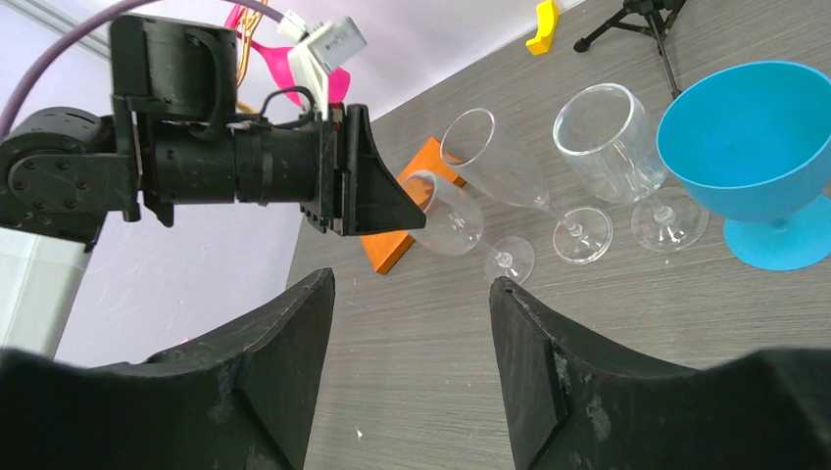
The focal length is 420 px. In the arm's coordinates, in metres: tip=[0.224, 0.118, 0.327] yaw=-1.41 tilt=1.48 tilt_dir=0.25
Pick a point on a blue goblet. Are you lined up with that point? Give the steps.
Blue goblet: at (746, 124)
Where the gripper would land if it went straight down: (684, 406)
Offset right in the image ≈ 0.117 m
Offset up in the image ≈ 0.153 m
Image right, in the arm's axes = (cos(yaw), sin(yaw)) = (cos(-1.41), sin(-1.41)) = (0.160, -0.987)
Image up, in the arm's axes = (-sin(yaw), cos(yaw)) = (0.987, 0.160)
Move = offset right * image right + offset up * image up = 0.117 * (0.160, -0.987) + 0.153 * (0.987, 0.160) = (0.170, -0.091) m
Goal = tip + move = (0.224, 0.118) + (0.170, -0.091) = (0.394, 0.027) m
Distance to move = sqrt(0.170^2 + (-0.091)^2) = 0.193 m
Lined up (within 0.02 m)? 0.193 >= 0.02, so no
